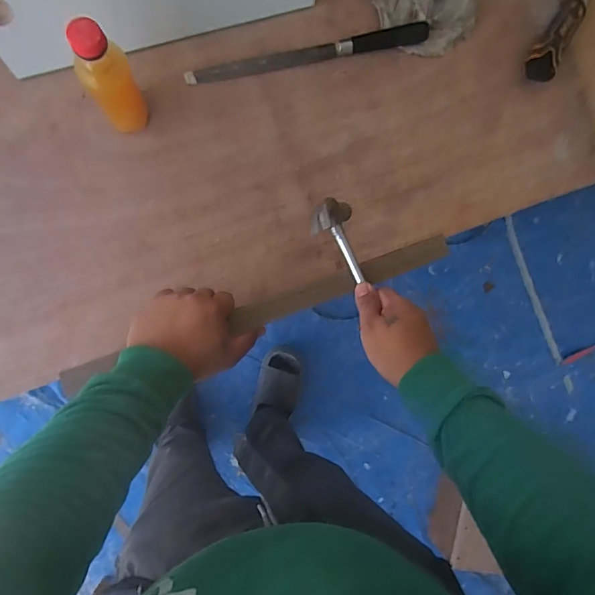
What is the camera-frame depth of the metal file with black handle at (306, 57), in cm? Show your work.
Edges: (185, 80), (428, 31)
Actual size across the view ≈ 32.9 cm
Apparent size = √((428 - 185)² + (80 - 31)²) = 248 px
Focal length ≈ 430 px
Depth = focal length · actual size / apparent size = 430 · 32.9 / 248 = 57.0 cm
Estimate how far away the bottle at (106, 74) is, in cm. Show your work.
Edges: (77, 16), (135, 132)
Actual size across the view ≈ 13.7 cm
Apparent size = √((135 - 77)² + (132 - 16)²) = 130 px
Depth = focal length · actual size / apparent size = 430 · 13.7 / 130 = 45.3 cm
